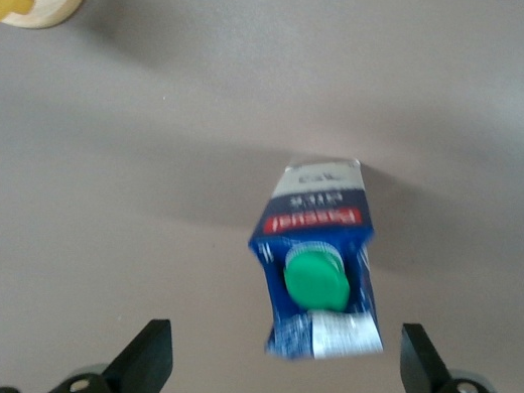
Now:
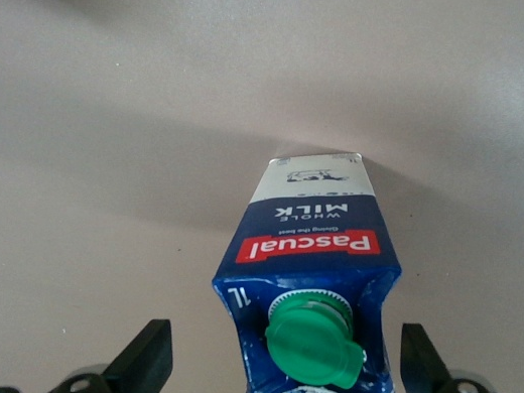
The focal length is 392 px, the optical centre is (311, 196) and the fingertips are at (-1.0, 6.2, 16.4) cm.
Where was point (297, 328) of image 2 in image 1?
[304, 271]
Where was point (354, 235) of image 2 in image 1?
[344, 212]
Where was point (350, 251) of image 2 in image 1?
[341, 223]
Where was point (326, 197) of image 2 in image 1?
[328, 191]
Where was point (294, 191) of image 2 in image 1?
[304, 189]
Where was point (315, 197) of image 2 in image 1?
[319, 191]
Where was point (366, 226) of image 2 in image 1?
[353, 207]
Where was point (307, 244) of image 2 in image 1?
[312, 219]
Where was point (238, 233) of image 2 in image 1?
[263, 216]
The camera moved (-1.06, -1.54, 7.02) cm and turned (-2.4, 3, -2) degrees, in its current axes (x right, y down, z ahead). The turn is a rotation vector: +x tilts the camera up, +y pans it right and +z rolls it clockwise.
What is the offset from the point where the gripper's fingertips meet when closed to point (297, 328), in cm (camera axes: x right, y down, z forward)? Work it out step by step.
In image 1: (304, 271)
Lens distortion: small
Corrected for the turn = (304, 271) rotated by (2.4, -3, 2) degrees = (281, 254)
Shift in y = 254 - 328 = -74 px
Pixels from centre = 254 - 196 = 58 px
Depth = (focal length * move down - pixels from centre * move ahead) / shift = (392 * (-1.54) - 58 * 7.02) / (-74) = (-603.68 - 407.16) / (-74) = -1010.84 / (-74) = 13.7 cm
Right of the camera = (x - centre x) * depth / focal length = (297 - 311) * 13.7 / 392 = -0.5 cm
Down from the camera = (y - centre y) * depth / focal length = (328 - 196) * 13.7 / 392 = 4.6 cm
From the fingertips = (right, down, depth) - fingertips = (-0.5, 4.6, 13.7) - (-1.0, 6.2, 16.4) = (0.5, -1.6, -2.7) cm
Would closing now pinch that exact spot? no
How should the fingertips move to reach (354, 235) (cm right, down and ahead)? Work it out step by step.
In image 1: (344, 212)
Lens distortion: small
Corrected for the turn = (344, 212) rotated by (2.4, -3, 2) degrees = (323, 196)
Shift in y = 196 - 235 = -39 px
Pixels from centre = 196 - 196 = 0 px
Depth = (focal length * move down - pixels from centre * move ahead) / shift = (392 * (-1.54) - 0 * 7.02) / (-39) = (-603.68 - 0) / (-39) = -603.68 / (-39) = 15.5 cm
Right of the camera = (x - centre x) * depth / focal length = (354 - 311) * 15.5 / 392 = 1.7 cm
Down from the camera = (y - centre y) * depth / focal length = (235 - 196) * 15.5 / 392 = 1.5 cm
From the fingertips = (right, down, depth) - fingertips = (1.7, 1.5, 15.5) - (-1.0, 6.2, 16.4) = (2.7, -4.7, -0.9) cm
Would closing now pinch that exact spot? no
